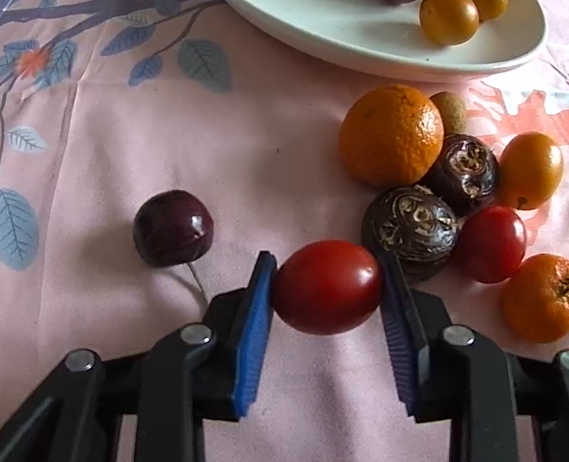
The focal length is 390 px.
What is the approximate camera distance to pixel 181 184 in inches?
6.44

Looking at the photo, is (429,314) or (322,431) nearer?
(429,314)

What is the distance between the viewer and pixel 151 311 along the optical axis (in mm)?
141

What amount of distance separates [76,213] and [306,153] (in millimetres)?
106

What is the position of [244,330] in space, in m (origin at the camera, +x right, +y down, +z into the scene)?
(-0.009, 0.022, 0.084)

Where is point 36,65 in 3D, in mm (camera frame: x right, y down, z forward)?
(-151, -89, 184)

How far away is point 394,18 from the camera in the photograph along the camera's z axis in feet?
0.712

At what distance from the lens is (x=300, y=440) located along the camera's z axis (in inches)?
4.93

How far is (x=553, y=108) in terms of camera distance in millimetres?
208

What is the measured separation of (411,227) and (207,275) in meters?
0.080

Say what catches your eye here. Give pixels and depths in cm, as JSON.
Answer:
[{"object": "glossy red tomato", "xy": [327, 286], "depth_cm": 10.7}]

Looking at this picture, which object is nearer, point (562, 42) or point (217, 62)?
point (217, 62)

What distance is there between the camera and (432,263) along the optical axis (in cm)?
14.2

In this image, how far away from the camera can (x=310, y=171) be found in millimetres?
172

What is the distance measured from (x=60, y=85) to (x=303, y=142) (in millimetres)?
137

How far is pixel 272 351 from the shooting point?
0.140 m

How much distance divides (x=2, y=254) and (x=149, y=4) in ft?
0.572

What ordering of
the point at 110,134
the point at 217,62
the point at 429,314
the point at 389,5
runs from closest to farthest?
the point at 429,314 → the point at 110,134 → the point at 217,62 → the point at 389,5
